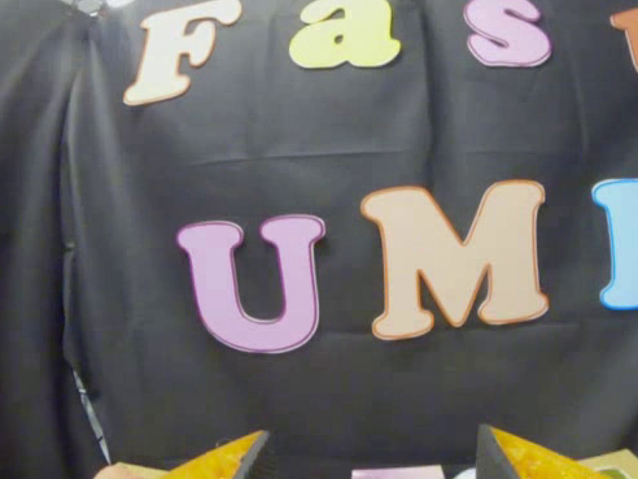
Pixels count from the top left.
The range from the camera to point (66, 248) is 92 cm.
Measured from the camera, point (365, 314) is 79 cm away.
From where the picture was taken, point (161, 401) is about 86 cm away.
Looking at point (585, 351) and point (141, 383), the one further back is point (141, 383).
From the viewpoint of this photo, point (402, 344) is 78 cm away.
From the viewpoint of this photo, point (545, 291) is 73 cm away.
